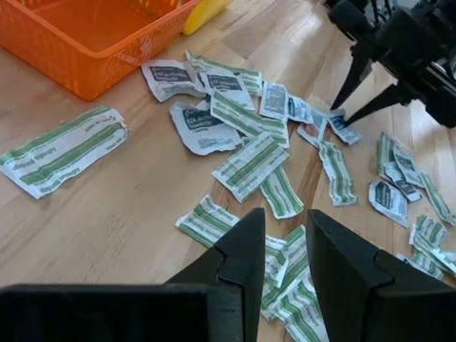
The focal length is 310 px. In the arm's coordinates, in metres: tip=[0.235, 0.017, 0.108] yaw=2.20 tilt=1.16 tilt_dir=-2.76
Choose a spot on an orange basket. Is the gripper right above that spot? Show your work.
Orange basket: pixel (43, 27)
Where the gripper would land: (185, 316)
Gap right in the image ~ -0.128 m
Gap up in the image ~ 0.122 m
Image right, in the arm's axes = (cos(yaw), sin(yaw)) = (cos(2.20), sin(2.20)) = (-0.589, 0.808)
Image up, in the arm's axes = (-sin(yaw), cos(yaw)) = (-0.808, -0.589)
Move = gap right * image right + gap up * image up = -0.128 * (-0.589, 0.808) + 0.122 * (-0.808, -0.589) = (-0.023, -0.175) m
New position = tip + move = (0.235, 0.017) + (-0.023, -0.175) = (0.212, -0.158) m
Length of the move = sqrt((-0.023)**2 + (-0.175)**2) = 0.177 m
Lined up (within 0.02 m)? 0.177 >= 0.02, so no
